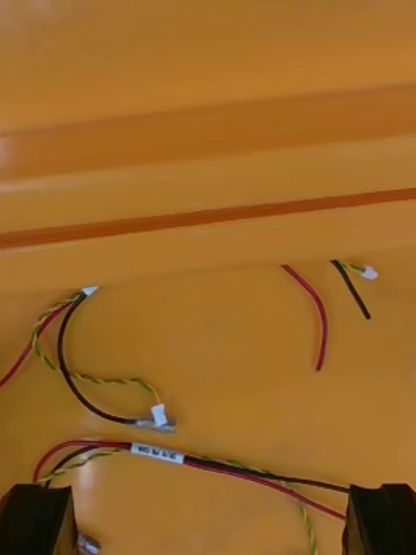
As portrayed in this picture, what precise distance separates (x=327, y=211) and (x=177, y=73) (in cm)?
8.4

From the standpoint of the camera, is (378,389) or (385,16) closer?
(385,16)

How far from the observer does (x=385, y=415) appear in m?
0.268

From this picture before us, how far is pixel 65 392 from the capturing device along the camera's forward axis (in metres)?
0.268

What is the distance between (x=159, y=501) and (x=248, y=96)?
18.6 centimetres

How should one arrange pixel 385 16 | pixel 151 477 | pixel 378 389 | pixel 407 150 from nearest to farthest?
pixel 407 150 < pixel 385 16 < pixel 378 389 < pixel 151 477

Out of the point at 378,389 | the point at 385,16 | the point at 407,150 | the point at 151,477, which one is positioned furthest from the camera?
the point at 151,477

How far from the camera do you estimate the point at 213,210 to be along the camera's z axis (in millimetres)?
169

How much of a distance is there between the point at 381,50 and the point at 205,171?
3.60 inches

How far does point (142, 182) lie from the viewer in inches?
6.55

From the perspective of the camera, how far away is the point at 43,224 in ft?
0.563

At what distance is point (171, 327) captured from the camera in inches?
10.00

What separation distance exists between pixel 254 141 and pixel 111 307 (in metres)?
0.106

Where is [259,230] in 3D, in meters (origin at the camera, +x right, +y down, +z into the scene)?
(0.014, -0.013, 0.170)

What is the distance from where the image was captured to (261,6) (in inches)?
7.98

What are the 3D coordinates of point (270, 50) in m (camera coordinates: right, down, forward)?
(0.022, -0.081, 0.209)

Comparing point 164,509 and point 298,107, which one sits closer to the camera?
point 298,107

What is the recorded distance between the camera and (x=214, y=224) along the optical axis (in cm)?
17.0

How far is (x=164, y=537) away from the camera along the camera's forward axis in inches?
11.72

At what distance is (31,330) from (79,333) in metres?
0.020

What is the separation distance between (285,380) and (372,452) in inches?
2.10

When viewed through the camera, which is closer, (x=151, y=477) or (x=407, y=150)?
(x=407, y=150)

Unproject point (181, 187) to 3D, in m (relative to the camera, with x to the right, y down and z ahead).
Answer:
(-0.007, -0.025, 0.166)
